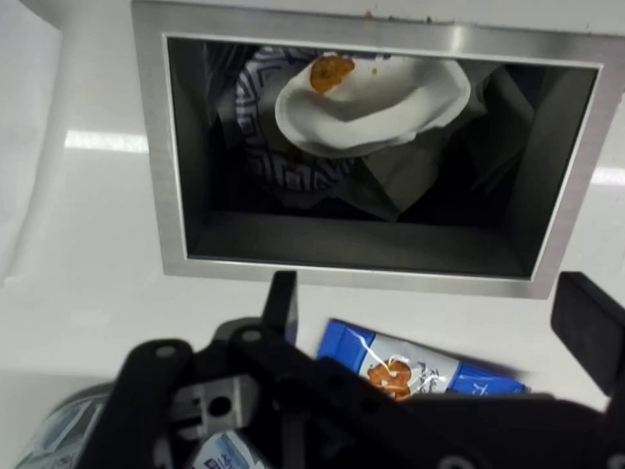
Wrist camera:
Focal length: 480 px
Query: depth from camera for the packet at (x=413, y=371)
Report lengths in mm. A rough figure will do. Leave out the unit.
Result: 383
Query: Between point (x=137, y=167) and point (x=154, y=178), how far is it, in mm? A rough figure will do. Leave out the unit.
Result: 14
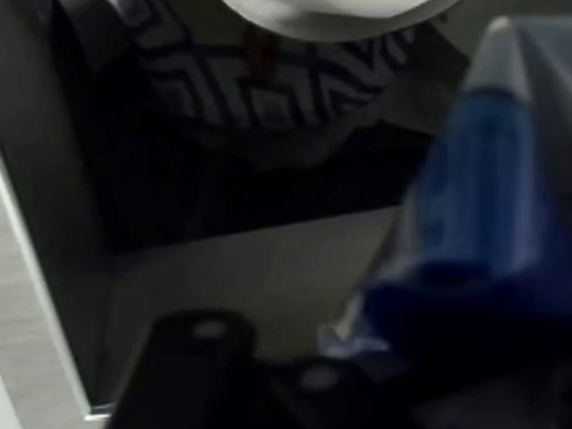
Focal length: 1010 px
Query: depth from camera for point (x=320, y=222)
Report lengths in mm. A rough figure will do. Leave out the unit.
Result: 338
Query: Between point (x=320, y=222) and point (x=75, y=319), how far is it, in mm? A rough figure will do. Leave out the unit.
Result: 92
